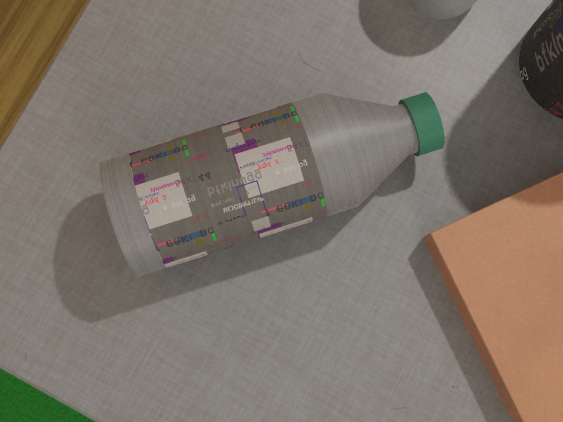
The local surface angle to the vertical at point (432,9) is 5°.
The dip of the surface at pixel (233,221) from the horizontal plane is 47°.
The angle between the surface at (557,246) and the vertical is 90°.
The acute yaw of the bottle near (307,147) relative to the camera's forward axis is 71°.
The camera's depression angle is 81°.
